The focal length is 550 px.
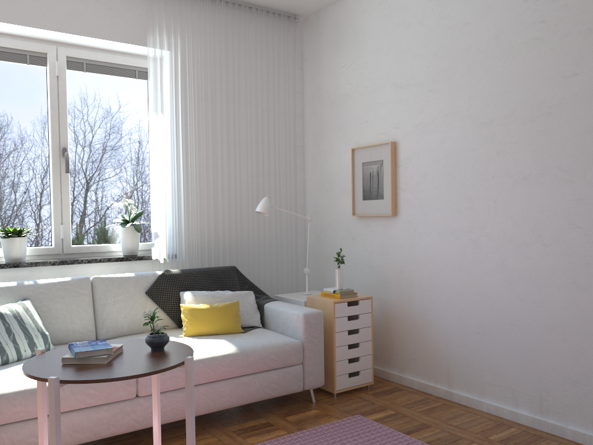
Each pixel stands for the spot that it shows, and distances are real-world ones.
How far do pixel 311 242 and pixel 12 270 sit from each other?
2314 millimetres

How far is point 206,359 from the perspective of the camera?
303cm

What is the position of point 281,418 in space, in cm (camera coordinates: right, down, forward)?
(-9, 117, 324)

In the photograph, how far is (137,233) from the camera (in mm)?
4011

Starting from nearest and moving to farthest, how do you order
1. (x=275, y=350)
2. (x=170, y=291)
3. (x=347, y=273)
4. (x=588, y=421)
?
(x=588, y=421)
(x=275, y=350)
(x=170, y=291)
(x=347, y=273)

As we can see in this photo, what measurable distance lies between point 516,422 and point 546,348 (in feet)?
1.60

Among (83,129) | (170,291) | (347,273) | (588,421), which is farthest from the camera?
(347,273)

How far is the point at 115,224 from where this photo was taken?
4.13 meters

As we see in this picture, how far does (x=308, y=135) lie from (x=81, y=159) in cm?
185

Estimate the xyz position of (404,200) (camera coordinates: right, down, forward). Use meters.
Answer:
(0.75, -0.15, 3.84)

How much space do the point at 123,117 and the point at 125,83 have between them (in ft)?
0.85

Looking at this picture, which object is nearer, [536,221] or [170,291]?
[536,221]

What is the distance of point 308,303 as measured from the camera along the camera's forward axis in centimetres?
381

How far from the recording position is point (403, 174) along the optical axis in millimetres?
3841

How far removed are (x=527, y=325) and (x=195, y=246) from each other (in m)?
2.35

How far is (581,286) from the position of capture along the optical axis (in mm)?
2817

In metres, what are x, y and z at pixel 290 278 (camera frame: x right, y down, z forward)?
(-0.05, 0.48, 4.62)

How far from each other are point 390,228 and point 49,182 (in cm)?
244

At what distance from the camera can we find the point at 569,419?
9.43ft

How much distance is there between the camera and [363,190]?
13.5 ft

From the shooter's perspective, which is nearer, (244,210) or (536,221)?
(536,221)

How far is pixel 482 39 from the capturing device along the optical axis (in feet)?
10.8

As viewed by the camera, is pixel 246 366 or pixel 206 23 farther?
pixel 206 23
